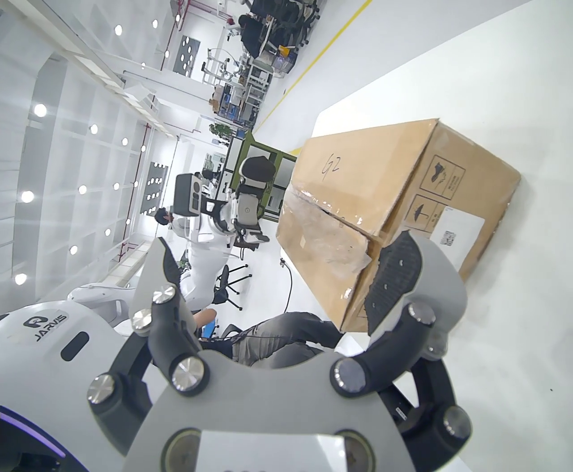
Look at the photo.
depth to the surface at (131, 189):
616cm.
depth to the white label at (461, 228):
24cm.
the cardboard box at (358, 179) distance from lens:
27cm.
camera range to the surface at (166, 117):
610cm.
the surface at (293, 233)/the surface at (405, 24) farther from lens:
The surface at (405, 24).
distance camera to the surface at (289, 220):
46cm.
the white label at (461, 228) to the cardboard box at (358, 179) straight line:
13cm.
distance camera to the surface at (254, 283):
313cm.
